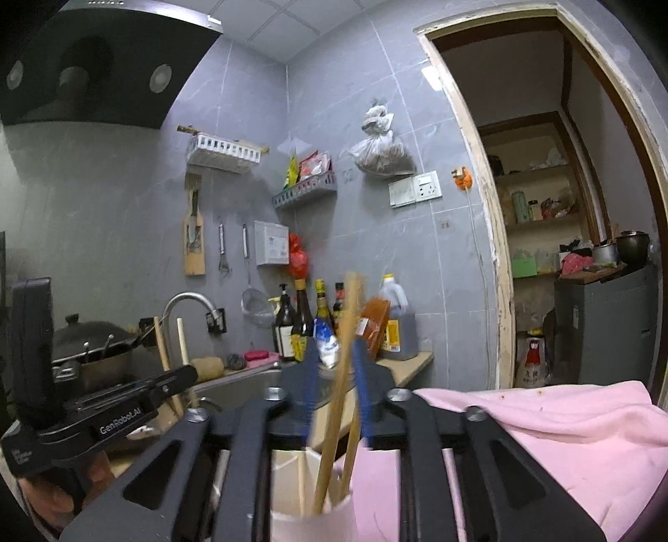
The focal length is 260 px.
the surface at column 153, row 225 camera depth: 0.63 metres
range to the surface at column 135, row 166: 0.57 metres
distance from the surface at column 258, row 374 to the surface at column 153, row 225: 0.56 metres
